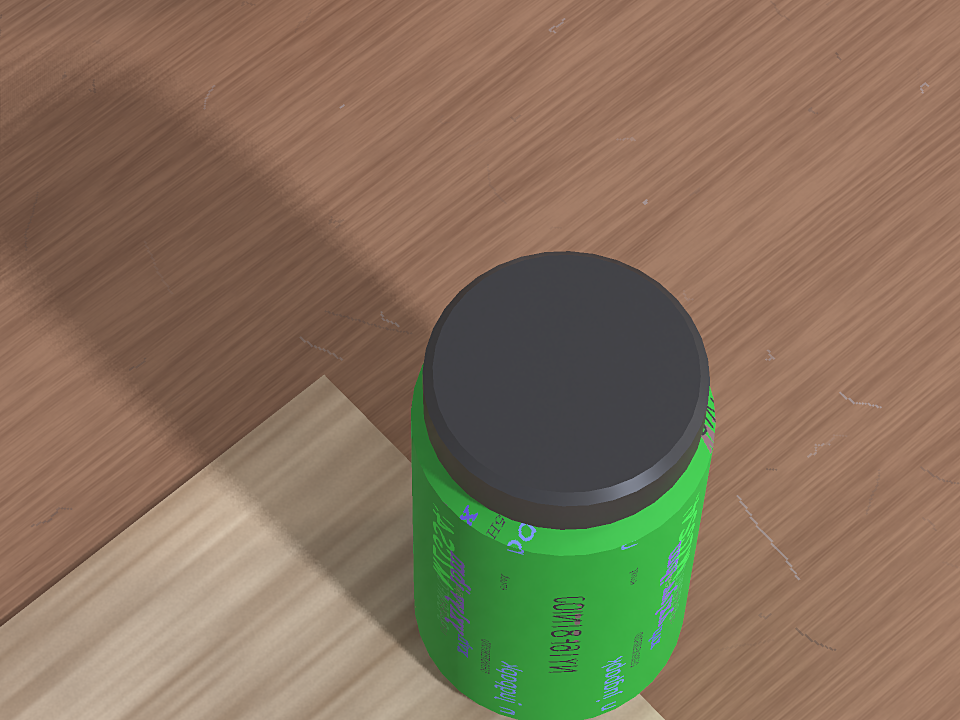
Q: Estimate the camera's range to the point at (518,417). (in inches) Reply in plain English.
A: It's 24.8 in away.
Q: Quick one: depth of the jar located at (558,484) in inches? Reply in plain English.
A: 24.5 in or so.
Q: Could you estimate how far the point at (707,376) is from the camera in inches? Reply in plain English.
A: Close to 25.0 in.
Q: how far is the jar located at (558,484) from the point at (450,521) in real life
(in inches) Reply in plain English.
A: Roughly 1.3 in.
Q: between the point at (497,599) and the point at (171,68) which is further from camera
Reply in plain English.
A: The point at (171,68) is further.
Q: quick q: the point at (668,527) under 10 in from the cam?
A: no
